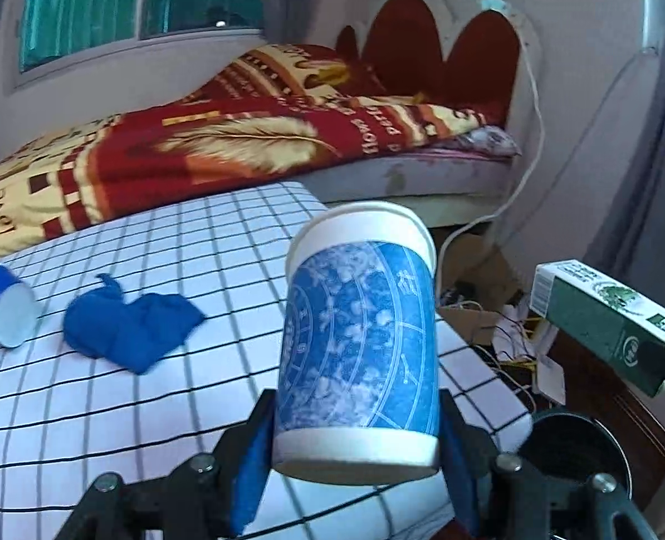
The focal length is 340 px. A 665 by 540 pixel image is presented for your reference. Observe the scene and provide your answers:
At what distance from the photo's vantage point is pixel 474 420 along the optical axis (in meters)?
0.200

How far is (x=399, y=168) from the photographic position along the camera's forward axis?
29.18 inches

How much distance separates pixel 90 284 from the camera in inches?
13.06

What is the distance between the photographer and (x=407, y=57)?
3.943 ft

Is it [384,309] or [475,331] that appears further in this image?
[475,331]

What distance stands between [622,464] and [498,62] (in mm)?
1079

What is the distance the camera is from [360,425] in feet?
0.252

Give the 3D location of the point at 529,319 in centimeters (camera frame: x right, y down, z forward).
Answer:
(61.5, 14.0, 92.6)

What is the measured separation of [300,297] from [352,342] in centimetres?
2.7

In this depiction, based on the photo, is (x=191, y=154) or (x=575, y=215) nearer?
(x=191, y=154)

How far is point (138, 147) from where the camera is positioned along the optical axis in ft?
1.744

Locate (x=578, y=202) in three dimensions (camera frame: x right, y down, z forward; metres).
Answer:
(0.677, -0.211, 0.756)

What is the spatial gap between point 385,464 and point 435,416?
2.3 cm

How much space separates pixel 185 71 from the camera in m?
1.553

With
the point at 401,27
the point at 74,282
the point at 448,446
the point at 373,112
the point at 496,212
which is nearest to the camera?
the point at 448,446

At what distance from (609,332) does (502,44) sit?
1.030 m

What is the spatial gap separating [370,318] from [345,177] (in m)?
0.639

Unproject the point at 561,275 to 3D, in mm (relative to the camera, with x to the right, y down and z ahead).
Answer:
(162, 0, 203)

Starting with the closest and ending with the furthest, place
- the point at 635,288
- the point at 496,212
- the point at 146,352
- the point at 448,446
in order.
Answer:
the point at 448,446 < the point at 146,352 < the point at 635,288 < the point at 496,212

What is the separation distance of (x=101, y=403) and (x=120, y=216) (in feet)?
1.304

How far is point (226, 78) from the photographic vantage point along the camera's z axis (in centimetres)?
144.3

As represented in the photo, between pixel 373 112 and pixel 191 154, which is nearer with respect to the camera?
pixel 191 154

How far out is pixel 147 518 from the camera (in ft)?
0.188
